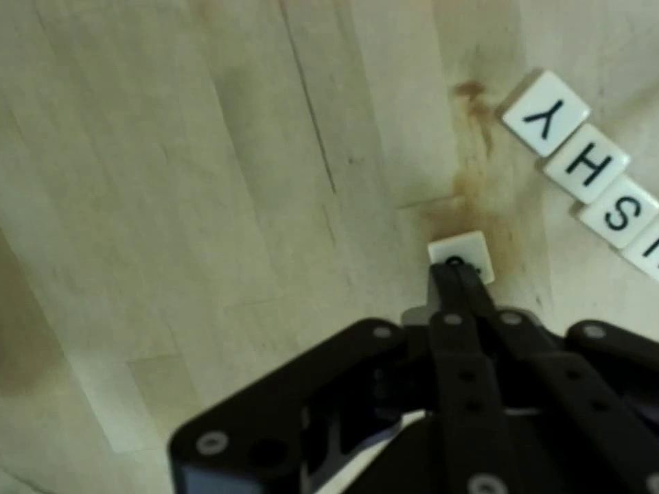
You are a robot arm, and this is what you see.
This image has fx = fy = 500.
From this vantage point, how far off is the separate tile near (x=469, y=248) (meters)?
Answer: 0.166
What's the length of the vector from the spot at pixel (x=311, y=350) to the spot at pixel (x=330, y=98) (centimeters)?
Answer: 8.2
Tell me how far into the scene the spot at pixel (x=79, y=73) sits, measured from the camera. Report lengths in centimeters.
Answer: 16.4
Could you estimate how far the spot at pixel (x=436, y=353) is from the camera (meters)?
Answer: 0.105
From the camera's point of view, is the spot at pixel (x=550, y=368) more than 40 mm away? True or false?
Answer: true
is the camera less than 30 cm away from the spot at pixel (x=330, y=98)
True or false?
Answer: true
